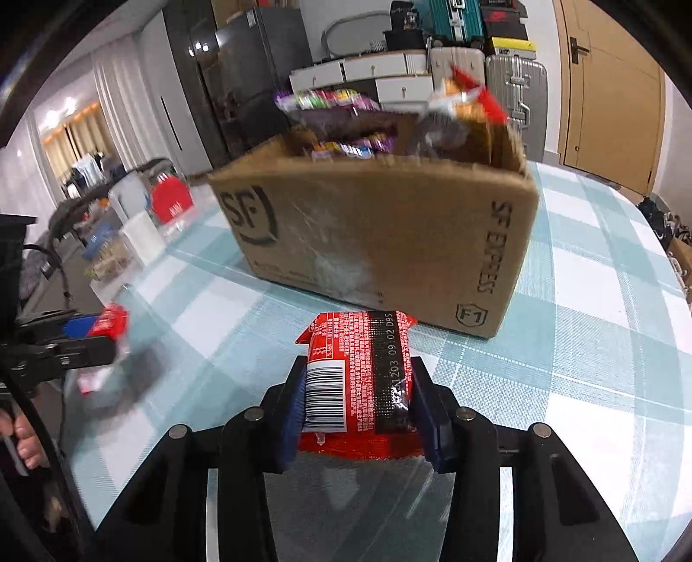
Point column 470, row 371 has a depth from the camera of 16.2 cm.
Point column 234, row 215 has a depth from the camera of 20.0 cm.
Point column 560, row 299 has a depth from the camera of 18.2 cm.
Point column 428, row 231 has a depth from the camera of 13.4 cm.
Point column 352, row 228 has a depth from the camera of 15.6 cm.
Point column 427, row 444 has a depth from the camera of 7.4 cm.
